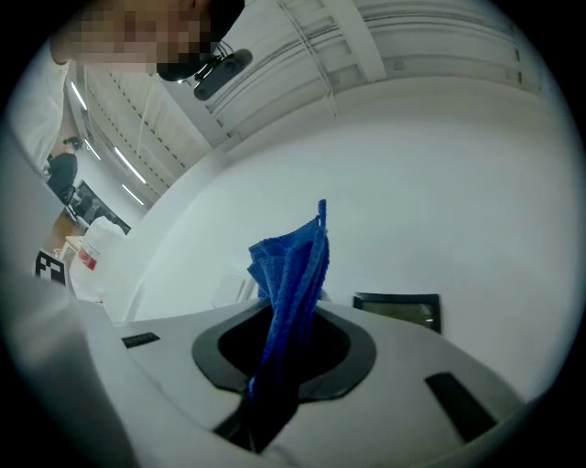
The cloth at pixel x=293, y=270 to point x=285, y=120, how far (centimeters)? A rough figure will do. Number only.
121
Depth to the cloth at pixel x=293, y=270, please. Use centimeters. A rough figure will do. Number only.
7
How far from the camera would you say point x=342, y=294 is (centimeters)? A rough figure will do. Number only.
13
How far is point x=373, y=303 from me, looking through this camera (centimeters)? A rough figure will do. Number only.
11
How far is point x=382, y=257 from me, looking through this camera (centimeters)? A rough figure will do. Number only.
14
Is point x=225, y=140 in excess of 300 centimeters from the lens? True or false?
False
